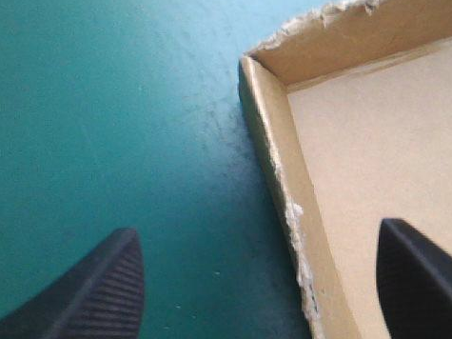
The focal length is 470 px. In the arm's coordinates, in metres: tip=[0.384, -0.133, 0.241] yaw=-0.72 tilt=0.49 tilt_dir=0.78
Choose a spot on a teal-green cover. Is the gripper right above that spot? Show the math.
Teal-green cover: at (96, 71)
Going straight down, the gripper lands at: (248, 220)
Gap right in the image: about -0.088 m
Gap up in the image: about 0.091 m
Image right, in the arm's axes = (cos(yaw), sin(yaw)) = (cos(-0.72), sin(-0.72)) = (0.752, -0.659)
Image up, in the arm's axes = (-sin(yaw), cos(yaw)) = (0.659, 0.752)
Move = gap right * image right + gap up * image up = -0.088 * (0.752, -0.659) + 0.091 * (0.659, 0.752) = (-0.006, 0.126) m
Goal = tip + move = (0.384, -0.133) + (-0.006, 0.126) = (0.378, -0.007) m
Distance to move = sqrt((-0.006)^2 + 0.126^2) = 0.126 m
Lined up (within 0.02 m)? 0.126 >= 0.02, so no
